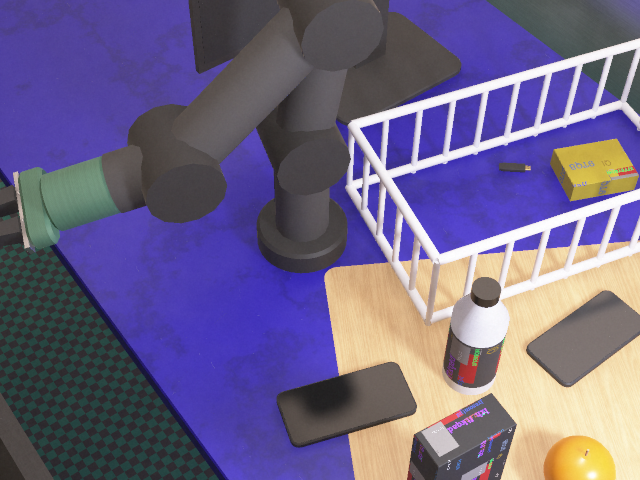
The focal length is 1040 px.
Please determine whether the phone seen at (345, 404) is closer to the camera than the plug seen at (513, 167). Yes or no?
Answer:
Yes.
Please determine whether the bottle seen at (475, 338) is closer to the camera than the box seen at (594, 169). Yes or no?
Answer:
Yes.
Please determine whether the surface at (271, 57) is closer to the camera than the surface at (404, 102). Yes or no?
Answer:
Yes.
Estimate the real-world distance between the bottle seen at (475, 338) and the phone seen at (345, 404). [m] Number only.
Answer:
0.17
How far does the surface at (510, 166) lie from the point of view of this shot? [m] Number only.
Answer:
1.38
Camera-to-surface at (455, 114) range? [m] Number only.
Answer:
1.45
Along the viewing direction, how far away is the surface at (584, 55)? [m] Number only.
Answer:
1.35
